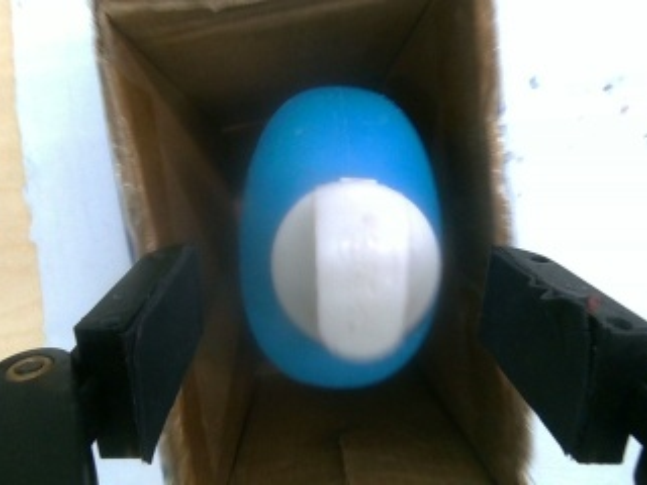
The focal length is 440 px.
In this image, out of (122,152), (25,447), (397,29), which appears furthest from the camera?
(397,29)

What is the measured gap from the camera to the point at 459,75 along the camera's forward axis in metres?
0.129

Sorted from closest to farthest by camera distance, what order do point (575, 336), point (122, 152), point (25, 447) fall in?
point (25, 447), point (575, 336), point (122, 152)

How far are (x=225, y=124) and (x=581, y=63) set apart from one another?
0.741 ft

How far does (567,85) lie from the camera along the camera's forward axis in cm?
28.5

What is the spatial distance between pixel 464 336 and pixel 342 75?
0.380 feet

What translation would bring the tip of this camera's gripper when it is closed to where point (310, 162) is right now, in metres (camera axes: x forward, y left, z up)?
(0.014, 0.007, 0.031)

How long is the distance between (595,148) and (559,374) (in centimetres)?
26.2

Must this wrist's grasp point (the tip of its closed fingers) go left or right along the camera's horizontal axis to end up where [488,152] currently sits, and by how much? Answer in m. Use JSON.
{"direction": "right", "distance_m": 0.041}

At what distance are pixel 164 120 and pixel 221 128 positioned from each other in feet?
0.371

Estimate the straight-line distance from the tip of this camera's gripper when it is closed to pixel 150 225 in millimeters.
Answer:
47

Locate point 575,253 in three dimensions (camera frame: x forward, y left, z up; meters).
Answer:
(0.289, -0.161, -0.007)

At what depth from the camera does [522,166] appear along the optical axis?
28.5 cm

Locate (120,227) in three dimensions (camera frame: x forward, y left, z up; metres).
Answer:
(0.279, 0.133, 0.010)

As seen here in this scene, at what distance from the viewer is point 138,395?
66 mm

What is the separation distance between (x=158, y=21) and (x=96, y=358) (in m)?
0.092

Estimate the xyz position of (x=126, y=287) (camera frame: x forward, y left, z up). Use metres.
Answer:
(0.075, 0.035, -0.008)

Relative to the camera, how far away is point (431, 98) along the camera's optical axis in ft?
0.491

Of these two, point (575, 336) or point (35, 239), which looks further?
point (35, 239)

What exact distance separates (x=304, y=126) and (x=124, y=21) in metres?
0.056

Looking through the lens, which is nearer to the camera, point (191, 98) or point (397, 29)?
point (397, 29)

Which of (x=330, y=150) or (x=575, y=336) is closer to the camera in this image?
(x=575, y=336)

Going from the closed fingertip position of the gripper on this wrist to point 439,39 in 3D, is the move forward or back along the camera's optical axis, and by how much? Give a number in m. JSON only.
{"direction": "forward", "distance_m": 0.024}

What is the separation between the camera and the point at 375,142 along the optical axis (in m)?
0.133

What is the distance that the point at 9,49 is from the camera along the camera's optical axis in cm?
28.1

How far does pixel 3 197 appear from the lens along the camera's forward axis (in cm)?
28.6

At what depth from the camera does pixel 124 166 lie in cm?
11.1
